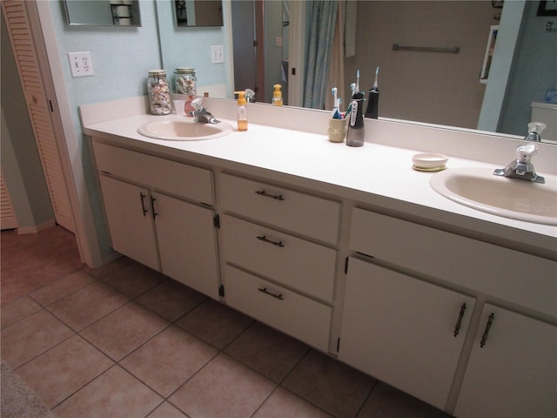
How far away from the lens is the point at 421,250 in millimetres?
1169

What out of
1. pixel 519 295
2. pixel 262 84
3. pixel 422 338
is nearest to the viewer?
pixel 519 295

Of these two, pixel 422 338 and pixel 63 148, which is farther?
pixel 63 148

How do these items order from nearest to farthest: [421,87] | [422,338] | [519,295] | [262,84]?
[519,295] < [422,338] < [421,87] < [262,84]

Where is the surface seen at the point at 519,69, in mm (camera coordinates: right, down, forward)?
(847, -492, 1378)

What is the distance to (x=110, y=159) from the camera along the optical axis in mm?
1999

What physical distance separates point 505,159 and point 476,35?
467 millimetres

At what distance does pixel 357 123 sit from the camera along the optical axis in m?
1.62

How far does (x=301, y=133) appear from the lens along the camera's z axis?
6.16 feet

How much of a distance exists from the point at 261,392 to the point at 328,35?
152 cm

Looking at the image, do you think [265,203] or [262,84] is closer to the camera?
[265,203]

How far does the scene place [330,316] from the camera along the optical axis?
1.48 meters

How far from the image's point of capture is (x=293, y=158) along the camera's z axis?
1.51m

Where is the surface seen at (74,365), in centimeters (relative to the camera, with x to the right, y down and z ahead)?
(-87, 67, 167)

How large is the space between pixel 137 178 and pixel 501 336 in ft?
5.35

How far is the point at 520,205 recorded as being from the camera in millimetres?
1283

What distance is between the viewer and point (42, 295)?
83.2 inches

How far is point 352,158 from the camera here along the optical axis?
152 cm

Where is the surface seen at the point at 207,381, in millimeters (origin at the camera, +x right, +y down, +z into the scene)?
(-289, 703, 1594)

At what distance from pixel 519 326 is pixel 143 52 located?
7.08 feet

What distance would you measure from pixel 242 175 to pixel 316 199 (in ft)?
1.13

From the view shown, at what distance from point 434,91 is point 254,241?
0.93 meters

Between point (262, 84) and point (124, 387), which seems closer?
point (124, 387)
